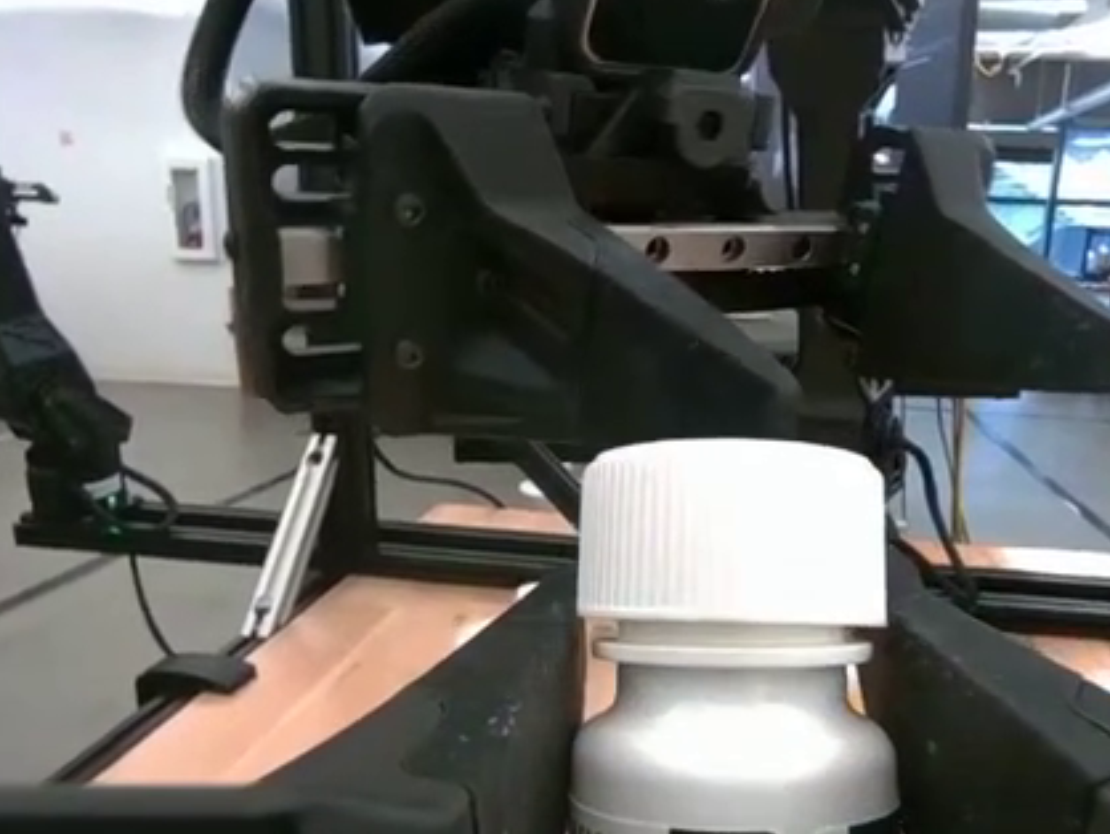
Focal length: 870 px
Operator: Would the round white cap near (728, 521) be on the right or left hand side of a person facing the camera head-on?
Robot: left
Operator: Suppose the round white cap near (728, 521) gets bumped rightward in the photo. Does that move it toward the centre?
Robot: no
